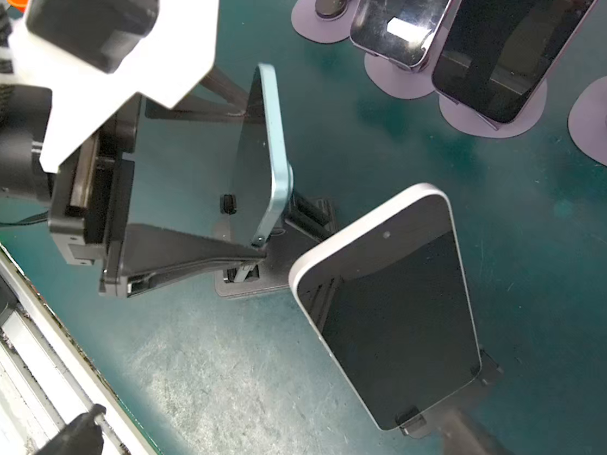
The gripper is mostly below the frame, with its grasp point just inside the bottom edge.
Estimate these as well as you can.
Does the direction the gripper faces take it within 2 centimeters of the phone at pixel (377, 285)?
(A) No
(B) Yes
A

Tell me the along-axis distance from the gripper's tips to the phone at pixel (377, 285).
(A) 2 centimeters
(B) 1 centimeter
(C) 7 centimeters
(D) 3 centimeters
C

